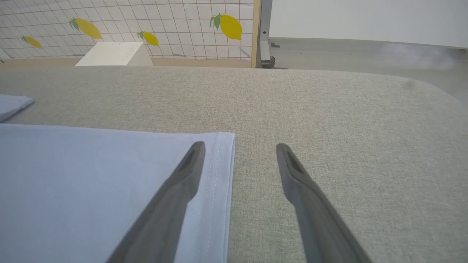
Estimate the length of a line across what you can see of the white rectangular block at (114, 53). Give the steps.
Real span ≈ 25.0 cm
Edge pixels: (86, 54), (148, 53)
Span in the image = √((148 - 86)² + (54 - 53)²) = 62 px
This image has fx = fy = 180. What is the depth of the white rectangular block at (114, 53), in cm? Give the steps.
Distance = focal length · real span / span in the image = 180 · 25.0 / 62 = 72.6 cm
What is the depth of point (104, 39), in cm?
76.0
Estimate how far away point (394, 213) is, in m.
0.14
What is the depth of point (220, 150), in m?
0.18
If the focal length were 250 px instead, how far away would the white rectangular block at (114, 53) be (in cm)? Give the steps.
Distance = focal length · real span / span in the image = 250 · 25.0 / 62 = 100.8 cm
